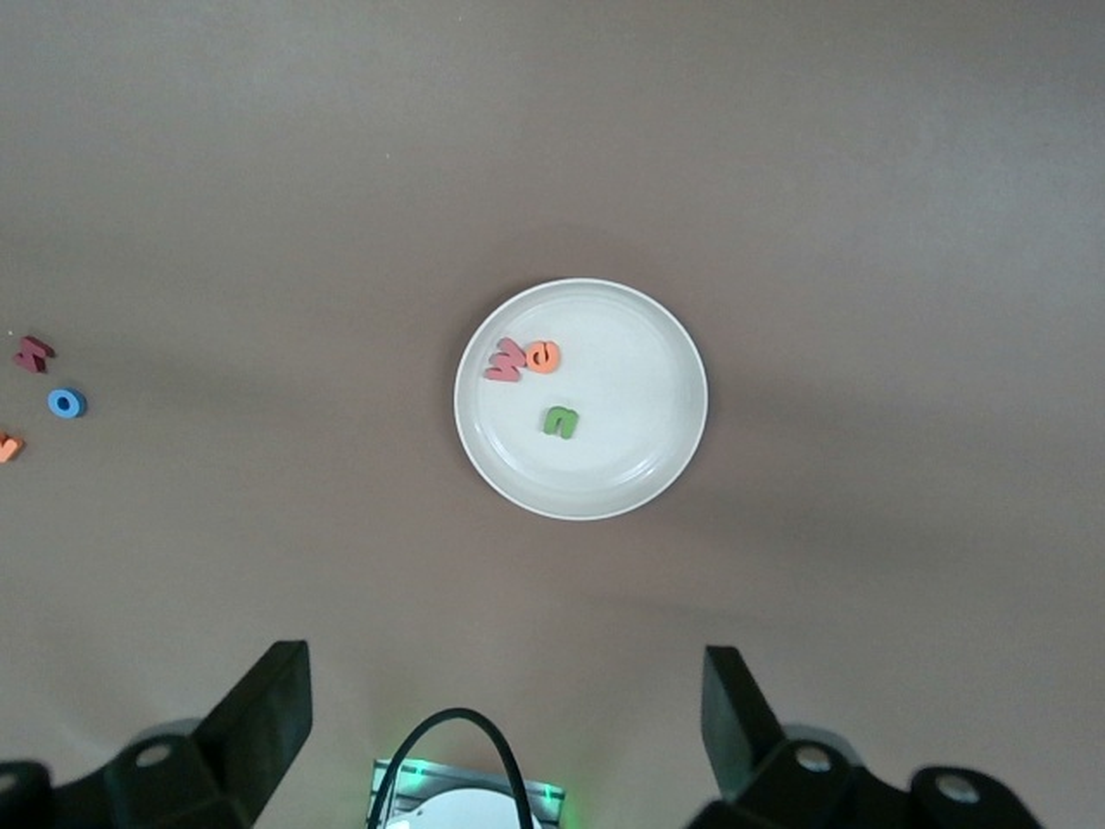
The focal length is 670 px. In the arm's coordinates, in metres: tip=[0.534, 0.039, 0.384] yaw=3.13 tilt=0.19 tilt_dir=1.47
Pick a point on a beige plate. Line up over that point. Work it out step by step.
Beige plate: pixel (648, 441)
Spot straight below the gripper: (544, 349)
Error right in the picture ≈ 0.083 m
Error up in the picture ≈ -0.078 m
Picture right, in the arm's axes = (cos(yaw), sin(yaw)) = (cos(3.13), sin(3.13)) = (-1.000, 0.012)
Picture up, in the arm's axes = (-sin(yaw), cos(yaw)) = (-0.012, -1.000)
Move = error right * picture right + error up * picture up = 0.083 * (-1.000, 0.012) + (-0.078) * (-0.012, -1.000) = (-0.082, 0.079) m
Goal = tip + move = (0.534, 0.039) + (-0.082, 0.079) = (0.452, 0.118) m
Length of the move = sqrt((-0.082)^2 + 0.079^2) = 0.114 m
Lined up already (within 0.02 m)? 0.114 >= 0.02, so no
